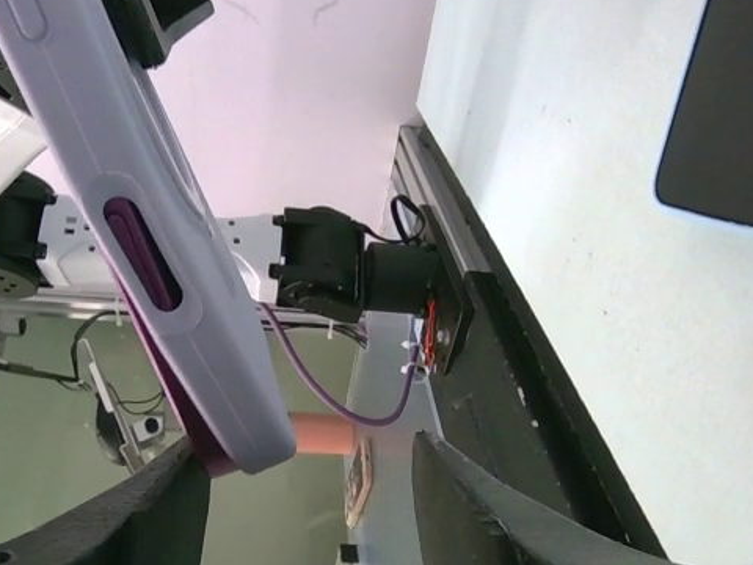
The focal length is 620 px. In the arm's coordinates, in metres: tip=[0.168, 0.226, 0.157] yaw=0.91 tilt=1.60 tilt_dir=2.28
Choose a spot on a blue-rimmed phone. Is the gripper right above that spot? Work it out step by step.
Blue-rimmed phone: at (749, 115)
Spot straight below the gripper: right of the image
Gap right in the image ≈ 0.066 m (measured parallel to the ground, though from here the point appears left of the landing spot)
Gap up in the image ≈ 0.097 m
Image right, in the arm's axes = (cos(yaw), sin(yaw)) = (cos(0.91), sin(0.91)) = (0.614, 0.790)
Image up, in the arm's axes = (-sin(yaw), cos(yaw)) = (-0.790, 0.614)
Move = gap right × image right + gap up × image up = 0.066 × (0.614, 0.790) + 0.097 × (-0.790, 0.614) = (-0.036, 0.112) m
Target = tip + move = (0.168, 0.226) + (-0.036, 0.112) = (0.132, 0.338) m
Distance to move = √((-0.036)² + 0.112²) = 0.118 m
Lined up (within 0.02 m)? 0.118 ≥ 0.02, so no
